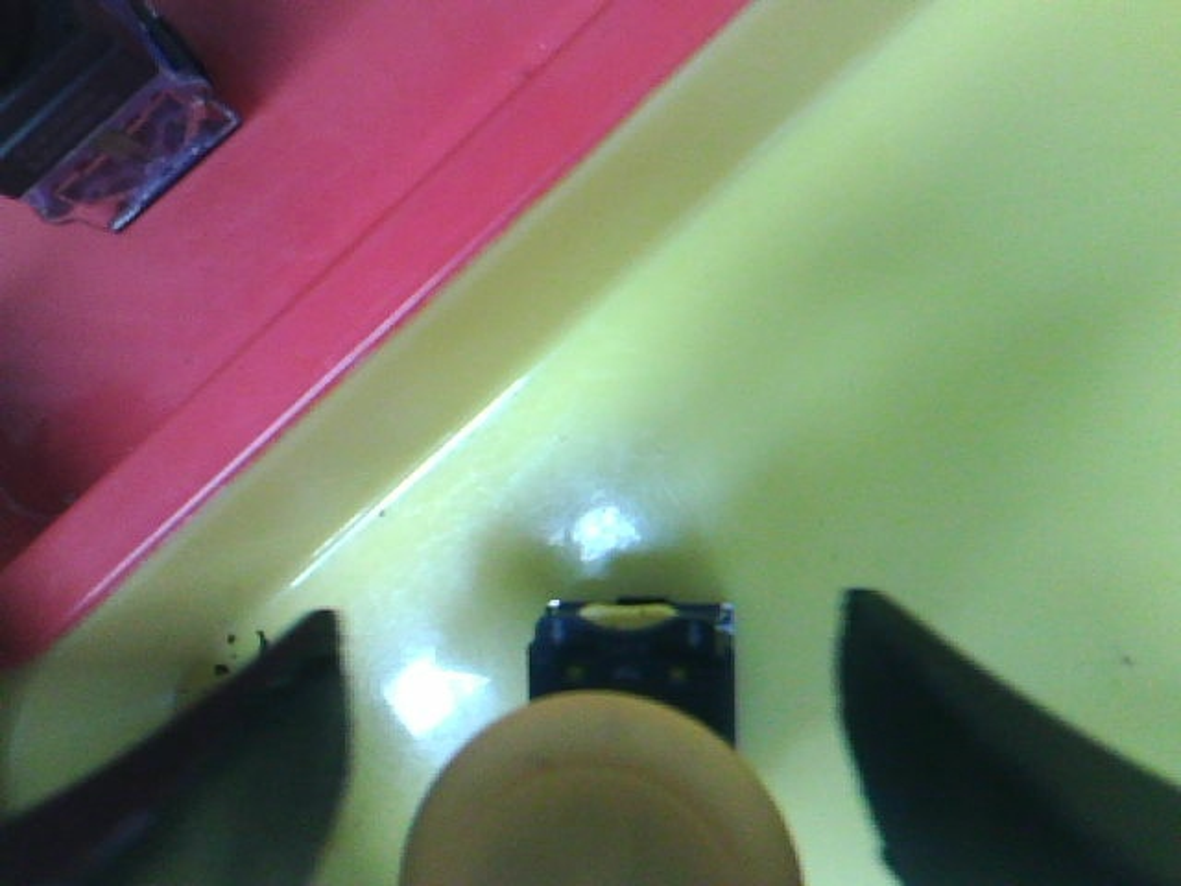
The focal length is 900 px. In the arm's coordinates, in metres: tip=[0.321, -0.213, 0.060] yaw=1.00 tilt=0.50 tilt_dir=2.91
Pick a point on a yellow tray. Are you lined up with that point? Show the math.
Yellow tray: at (835, 333)
Going straight down, the gripper lands at: (601, 669)
Error right in the image ≈ 0.035 m
Error up in the image ≈ 0.049 m
Image right, in the arm's axes = (cos(yaw), sin(yaw)) = (cos(1.00), sin(1.00)) = (0.540, 0.841)
Image up, in the arm's axes = (-sin(yaw), cos(yaw)) = (-0.841, 0.540)
Move = error right × image right + error up × image up = 0.035 × (0.540, 0.841) + 0.049 × (-0.841, 0.540) = (-0.022, 0.056) m
New position = tip + move = (0.321, -0.213) + (-0.022, 0.056) = (0.299, -0.157) m
Distance to move = √((-0.022)² + 0.056²) = 0.060 m
Lined up (within 0.02 m)? 0.060 ≥ 0.02, so no
